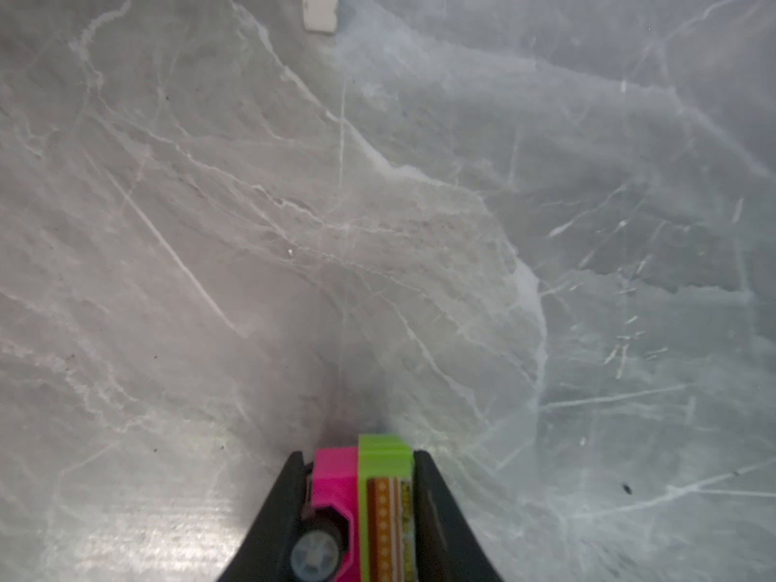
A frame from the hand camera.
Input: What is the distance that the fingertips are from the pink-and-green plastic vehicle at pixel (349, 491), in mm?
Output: 13 mm
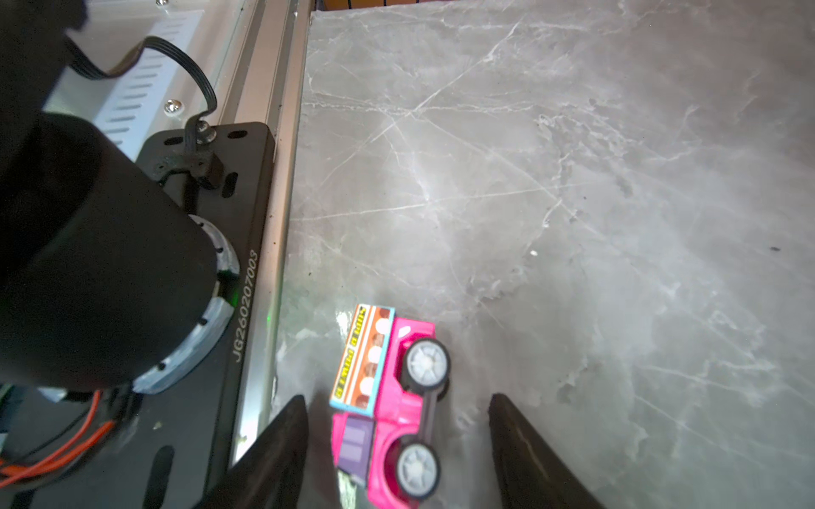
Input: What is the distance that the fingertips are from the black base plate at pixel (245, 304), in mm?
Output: 71 mm
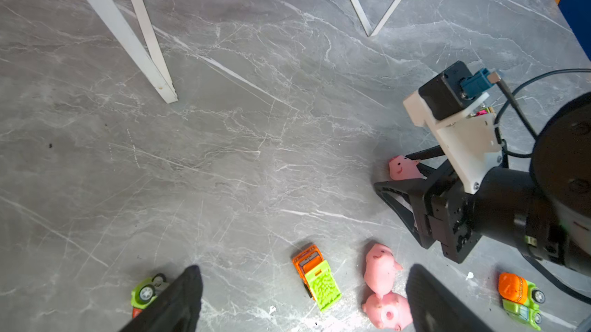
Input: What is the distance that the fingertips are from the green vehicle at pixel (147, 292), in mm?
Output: 175 mm
